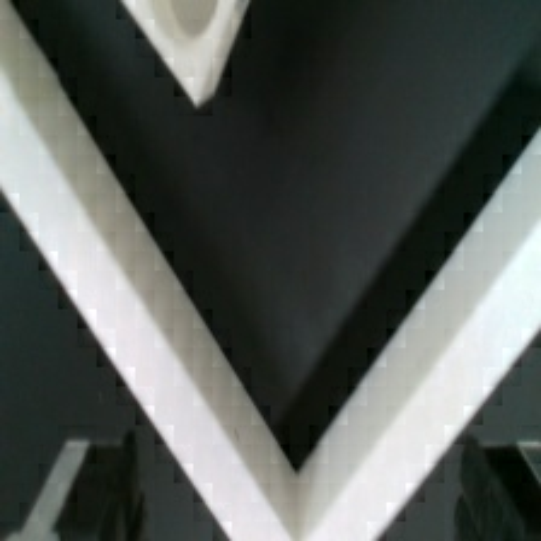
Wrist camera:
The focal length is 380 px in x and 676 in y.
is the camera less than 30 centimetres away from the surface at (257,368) Yes
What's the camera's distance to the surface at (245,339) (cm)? 18.3
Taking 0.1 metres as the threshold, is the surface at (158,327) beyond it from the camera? Yes
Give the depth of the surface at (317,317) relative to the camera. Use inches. 7.0
